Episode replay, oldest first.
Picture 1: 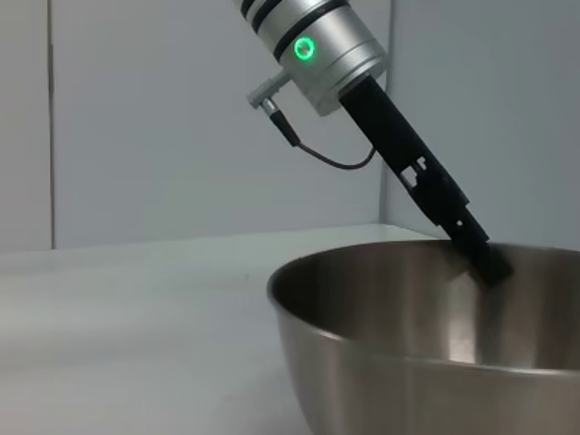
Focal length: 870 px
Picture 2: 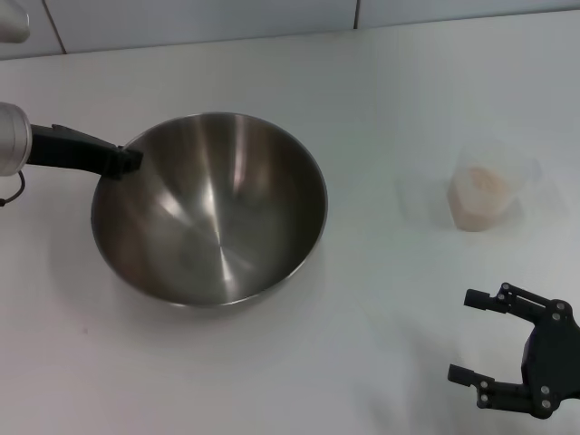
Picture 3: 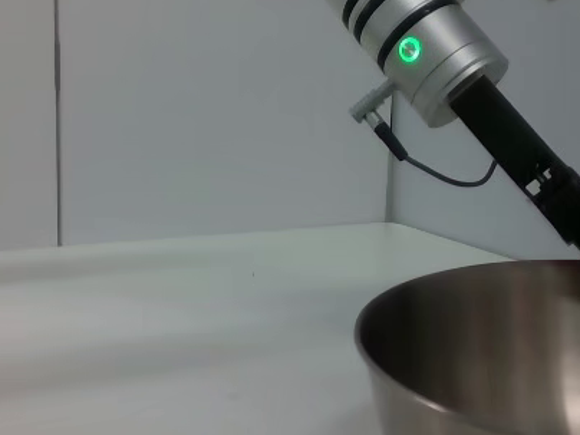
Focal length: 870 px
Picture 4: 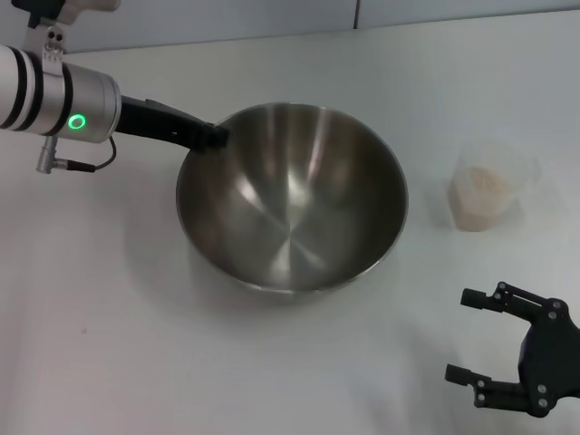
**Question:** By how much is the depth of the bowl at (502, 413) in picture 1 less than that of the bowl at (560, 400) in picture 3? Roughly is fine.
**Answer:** 12 cm

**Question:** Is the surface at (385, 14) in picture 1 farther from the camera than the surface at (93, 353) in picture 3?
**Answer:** yes

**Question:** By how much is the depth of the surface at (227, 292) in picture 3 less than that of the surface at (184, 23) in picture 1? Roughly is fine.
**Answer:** 15 cm

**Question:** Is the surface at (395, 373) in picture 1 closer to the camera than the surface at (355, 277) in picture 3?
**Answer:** yes

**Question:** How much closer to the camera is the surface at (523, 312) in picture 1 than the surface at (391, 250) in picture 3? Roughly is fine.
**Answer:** 43 cm

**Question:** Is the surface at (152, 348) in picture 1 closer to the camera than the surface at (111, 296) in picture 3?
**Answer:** yes

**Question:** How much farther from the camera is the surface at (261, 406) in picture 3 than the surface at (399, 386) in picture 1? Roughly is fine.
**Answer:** 15 cm

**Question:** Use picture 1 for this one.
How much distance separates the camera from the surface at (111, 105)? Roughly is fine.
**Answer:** 88 cm

